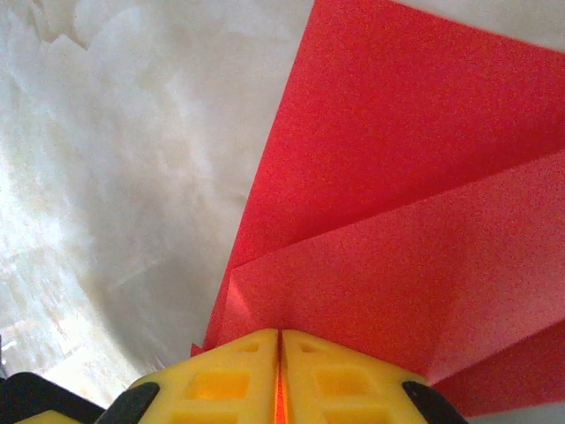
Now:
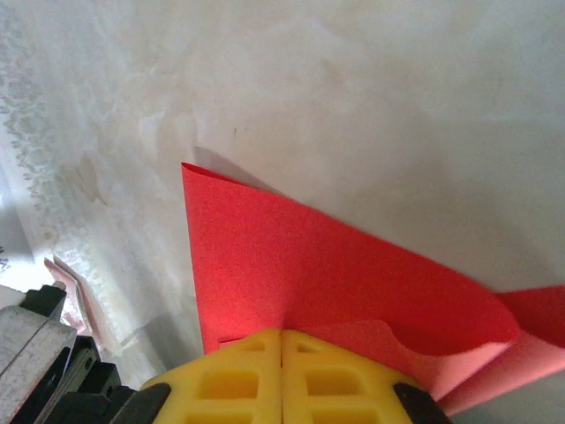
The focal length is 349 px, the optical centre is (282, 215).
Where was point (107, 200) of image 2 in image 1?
[90, 38]
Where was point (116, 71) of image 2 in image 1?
out of view
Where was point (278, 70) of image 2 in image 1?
out of view
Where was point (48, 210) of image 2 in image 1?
out of view
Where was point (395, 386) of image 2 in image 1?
on the gripper
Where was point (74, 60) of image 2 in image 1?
out of view
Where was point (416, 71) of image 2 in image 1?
out of view
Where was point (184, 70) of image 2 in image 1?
out of view
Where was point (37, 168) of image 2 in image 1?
out of view
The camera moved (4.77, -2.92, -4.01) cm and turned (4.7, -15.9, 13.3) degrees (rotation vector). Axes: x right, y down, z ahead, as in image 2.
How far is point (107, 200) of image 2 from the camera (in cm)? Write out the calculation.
In image 1: (90, 38)
Lens distortion: small
With the camera's turn undone = (90, 38) rotated by (-4.7, 15.9, -13.3) degrees = (179, 121)
Disparity in y = 121 - 200 = -79 px
Pixels from centre = 121 - 215 = -94 px
Depth = (focal length · move down - pixels from centre · move ahead) / disparity = (349 · (-2.92) - (-94) · (-4.01)) / (-79) = (-1019.08 - 376.94) / (-79) = -1396.02 / (-79) = 17.7 cm
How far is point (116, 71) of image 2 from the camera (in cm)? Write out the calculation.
In image 1: out of view, so can't triangulate
Depth by eye ≈ 12.0 cm
